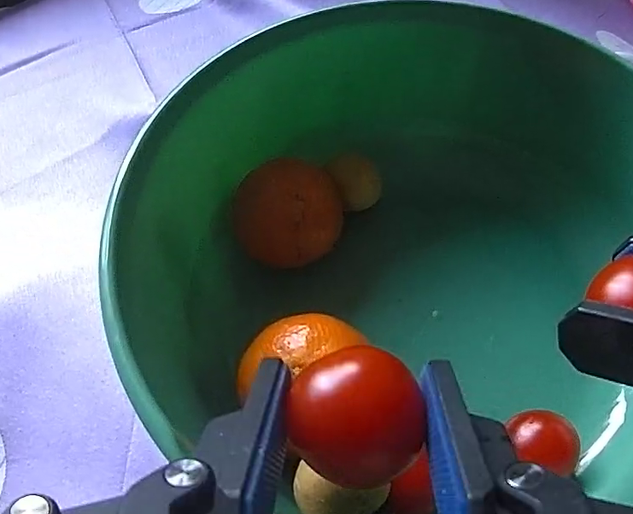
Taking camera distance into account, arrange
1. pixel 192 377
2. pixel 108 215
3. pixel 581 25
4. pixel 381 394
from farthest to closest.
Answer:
pixel 581 25 > pixel 192 377 > pixel 108 215 > pixel 381 394

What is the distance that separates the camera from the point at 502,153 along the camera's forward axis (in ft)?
0.72

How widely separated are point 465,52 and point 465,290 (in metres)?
0.10

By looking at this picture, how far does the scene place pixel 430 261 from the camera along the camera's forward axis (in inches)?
8.27

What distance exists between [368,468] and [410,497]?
4.9 cm

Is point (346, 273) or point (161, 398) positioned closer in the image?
point (161, 398)

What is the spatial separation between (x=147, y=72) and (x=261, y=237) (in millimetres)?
154

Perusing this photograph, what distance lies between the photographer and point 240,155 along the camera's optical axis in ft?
0.64

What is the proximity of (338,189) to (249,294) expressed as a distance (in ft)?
0.18

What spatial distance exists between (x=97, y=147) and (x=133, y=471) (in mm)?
170

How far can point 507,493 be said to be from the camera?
72 millimetres

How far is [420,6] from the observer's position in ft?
0.61

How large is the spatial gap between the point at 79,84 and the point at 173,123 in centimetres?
16.5

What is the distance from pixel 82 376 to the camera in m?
0.15

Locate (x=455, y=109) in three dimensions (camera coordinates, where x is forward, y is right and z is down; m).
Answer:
(0.216, 0.060, -0.064)

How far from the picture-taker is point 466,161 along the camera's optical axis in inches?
8.85

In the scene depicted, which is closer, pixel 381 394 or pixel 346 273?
pixel 381 394

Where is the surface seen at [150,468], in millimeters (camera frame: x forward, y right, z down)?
(138, -49, 61)

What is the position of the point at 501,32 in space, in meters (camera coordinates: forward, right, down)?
(0.188, 0.073, -0.091)

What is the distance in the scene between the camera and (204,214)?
187mm

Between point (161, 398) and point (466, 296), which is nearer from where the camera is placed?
point (161, 398)

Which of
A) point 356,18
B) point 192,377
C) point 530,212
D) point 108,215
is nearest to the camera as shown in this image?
point 108,215

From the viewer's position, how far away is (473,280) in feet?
0.67
